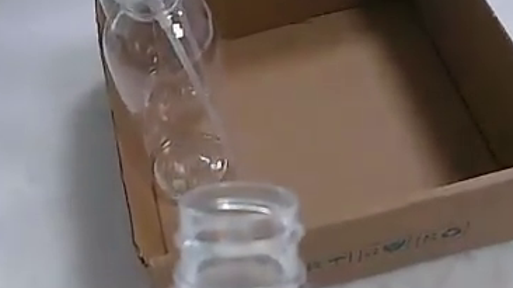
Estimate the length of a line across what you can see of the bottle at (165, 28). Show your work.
Actual size ≈ 4.0 cm
Opposite edges: (103, 45), (211, 16)
Size in pixels = √((211 - 103)² + (45 - 16)²) = 112 px
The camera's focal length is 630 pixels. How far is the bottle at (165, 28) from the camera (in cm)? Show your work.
Depth = focal length × actual size / size in pixels = 630 × 4.0 / 112 = 22.5 cm
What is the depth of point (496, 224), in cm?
23.5
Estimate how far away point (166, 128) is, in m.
0.256
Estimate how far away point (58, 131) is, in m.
0.315
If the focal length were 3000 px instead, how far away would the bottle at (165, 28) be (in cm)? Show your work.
Depth = focal length × actual size / size in pixels = 3000 × 4.0 / 112 = 107.1 cm
